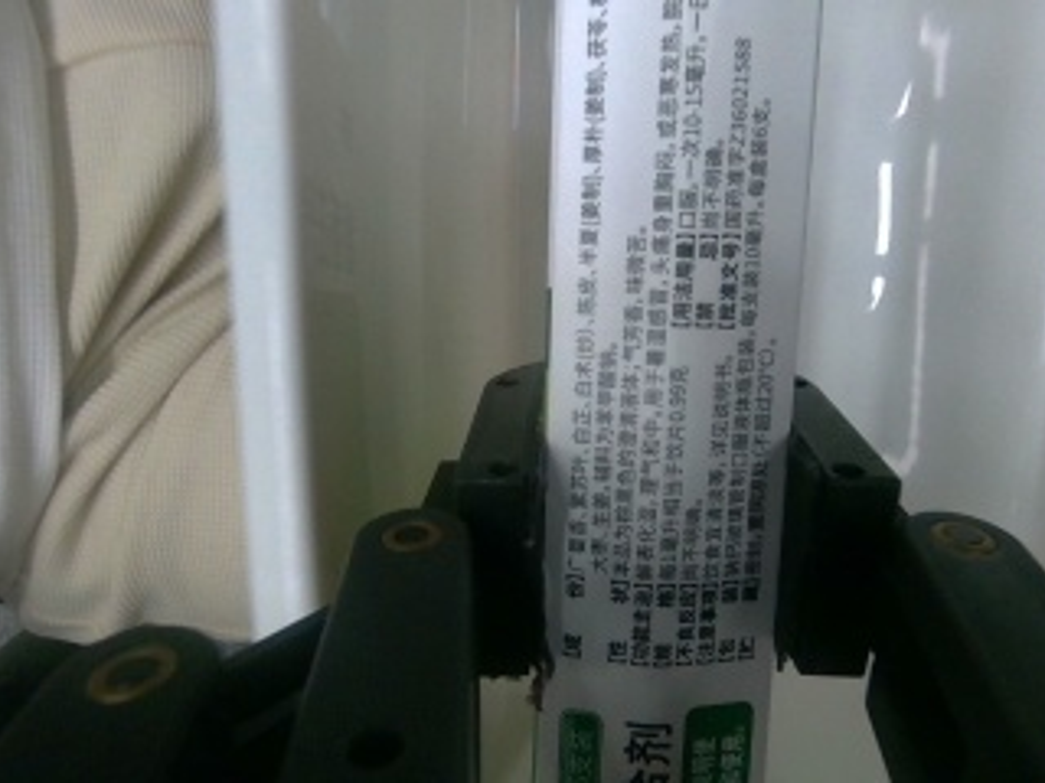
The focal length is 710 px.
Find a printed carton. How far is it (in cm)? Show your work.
Pixel: (677, 308)
Edge pixels: (546, 387), (791, 394)
Size in the image = sqrt((791 - 546)^2 + (394 - 387)^2) = 245 px
Physical size: about 2.9 cm
Distance = focal length * physical size / size in the image = 710 * 2.9 / 245 = 8.4 cm
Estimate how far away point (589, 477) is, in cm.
8.5
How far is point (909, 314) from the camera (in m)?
0.20
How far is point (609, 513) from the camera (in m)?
0.09
